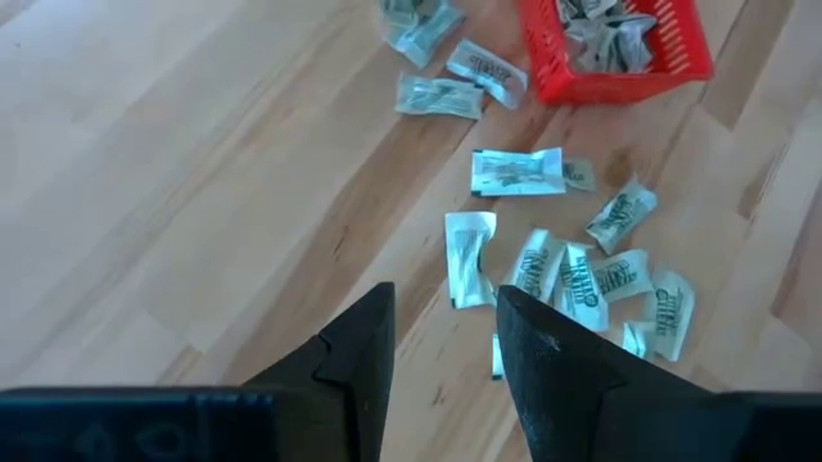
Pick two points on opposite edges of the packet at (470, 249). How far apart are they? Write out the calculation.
True span ≈ 6.1 cm
Endpoints: (470, 212), (470, 306)
Span in the image = 306 - 212 = 94 px
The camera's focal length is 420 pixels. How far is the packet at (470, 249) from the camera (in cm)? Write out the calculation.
Depth = focal length × true span / span in the image = 420 × 6.1 / 94 = 27.3 cm
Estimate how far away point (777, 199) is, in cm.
34.0
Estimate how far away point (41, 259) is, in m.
0.226
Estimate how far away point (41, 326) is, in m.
0.219
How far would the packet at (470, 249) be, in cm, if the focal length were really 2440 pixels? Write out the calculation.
Depth = focal length × true span / span in the image = 2440 × 6.1 / 94 = 158.3 cm
